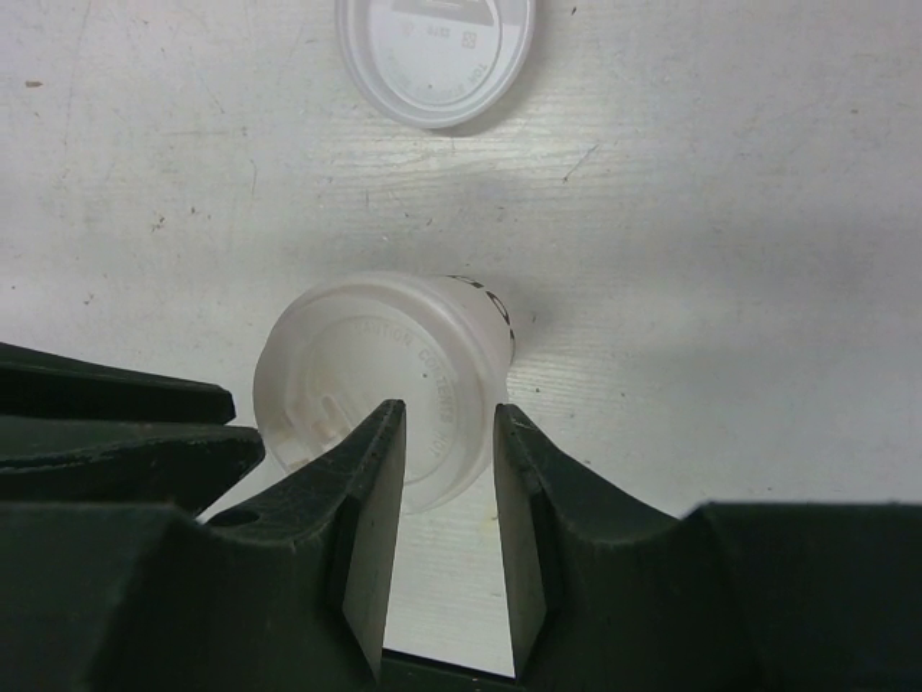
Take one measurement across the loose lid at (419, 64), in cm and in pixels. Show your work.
Physical span ≈ 8.3 cm
Edges: (346, 64), (522, 64)
Span in pixels = 522 − 346 = 176 px
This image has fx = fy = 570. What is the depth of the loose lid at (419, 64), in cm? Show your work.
Depth = focal length × physical span ÷ span in pixels = 570 × 8.3 ÷ 176 = 26.9 cm
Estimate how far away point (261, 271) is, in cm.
32.3
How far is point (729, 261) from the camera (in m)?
0.26
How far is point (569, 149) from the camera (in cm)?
26.3
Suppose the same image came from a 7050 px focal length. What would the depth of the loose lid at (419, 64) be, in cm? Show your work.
Depth = focal length × physical span ÷ span in pixels = 7050 × 8.3 ÷ 176 = 332.5 cm
